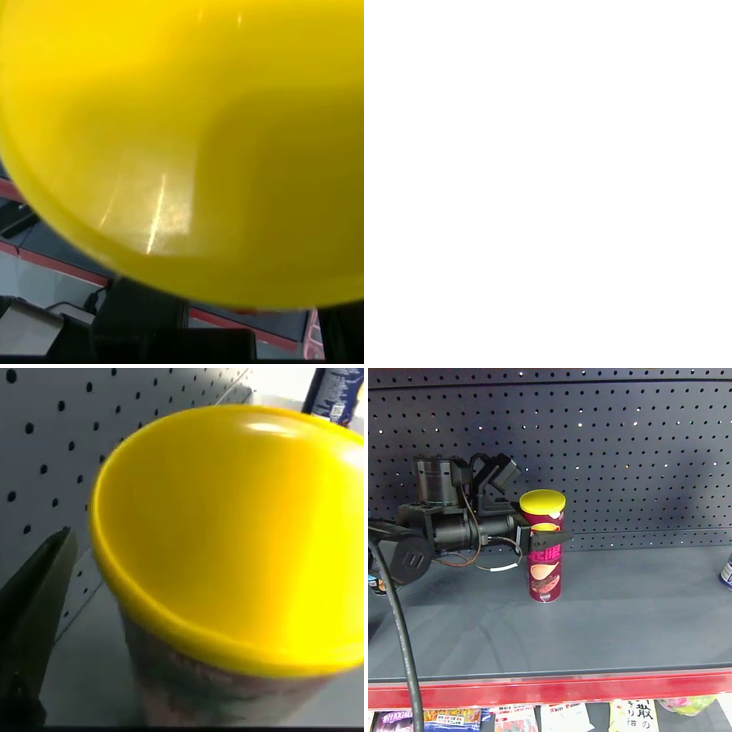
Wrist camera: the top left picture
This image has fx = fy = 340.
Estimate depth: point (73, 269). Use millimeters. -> 1068 millimeters.
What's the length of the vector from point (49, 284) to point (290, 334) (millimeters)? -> 739 millimeters.
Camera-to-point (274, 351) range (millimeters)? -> 955 millimeters.
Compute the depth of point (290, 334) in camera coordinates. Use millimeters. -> 890 millimeters.
